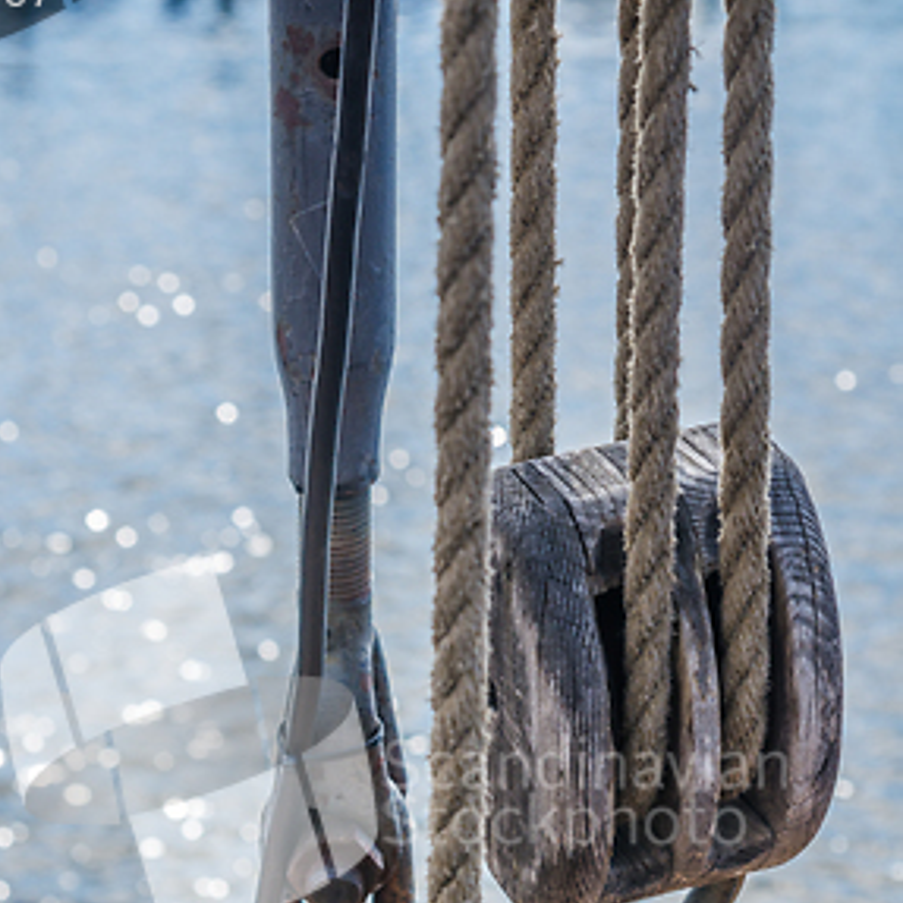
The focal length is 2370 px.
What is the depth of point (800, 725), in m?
0.87
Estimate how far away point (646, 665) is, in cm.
85.2
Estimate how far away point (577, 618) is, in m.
0.85
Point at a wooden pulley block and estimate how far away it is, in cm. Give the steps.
Position in the image: (583, 687)
Opposite edges: (640, 895), (684, 435)
Apparent size = √((684 − 640)² + (895 − 435)²) = 462 px
Real size ≈ 16.8 cm
Depth = focal length × real size ÷ apparent size = 2370 × 16.8 ÷ 462 = 86.2 cm
